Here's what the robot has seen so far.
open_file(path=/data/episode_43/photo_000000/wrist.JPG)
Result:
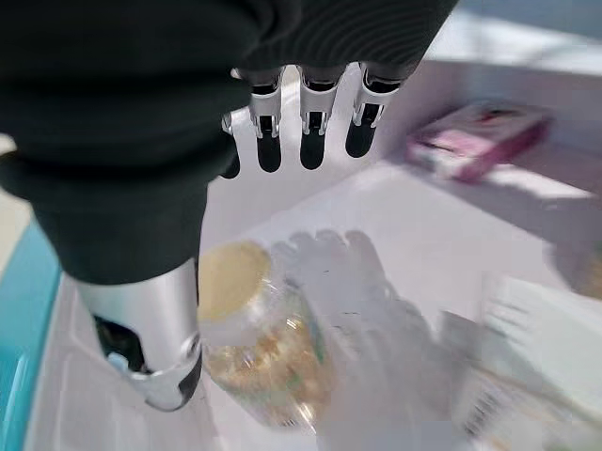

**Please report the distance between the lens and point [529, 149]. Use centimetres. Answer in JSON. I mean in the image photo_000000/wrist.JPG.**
{"value_cm": 27.0}

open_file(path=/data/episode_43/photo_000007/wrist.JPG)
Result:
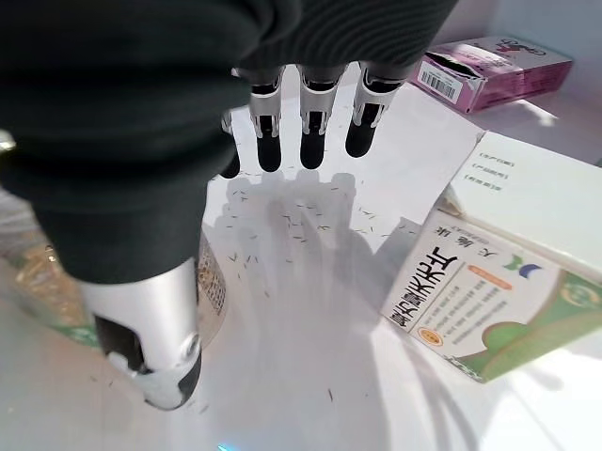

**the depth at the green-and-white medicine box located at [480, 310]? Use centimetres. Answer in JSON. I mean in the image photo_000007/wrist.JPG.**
{"value_cm": 7.4}

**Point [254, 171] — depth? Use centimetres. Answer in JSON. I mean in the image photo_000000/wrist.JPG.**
{"value_cm": 26.0}

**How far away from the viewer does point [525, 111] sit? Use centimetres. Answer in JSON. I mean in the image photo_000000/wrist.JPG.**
{"value_cm": 27.6}

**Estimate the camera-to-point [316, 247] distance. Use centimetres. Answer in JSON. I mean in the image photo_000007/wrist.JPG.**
{"value_cm": 13.3}

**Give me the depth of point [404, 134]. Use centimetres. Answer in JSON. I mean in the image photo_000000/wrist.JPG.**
{"value_cm": 30.6}

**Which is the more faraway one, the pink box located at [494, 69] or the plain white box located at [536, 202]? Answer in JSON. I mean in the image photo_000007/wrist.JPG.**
{"value": "pink box"}

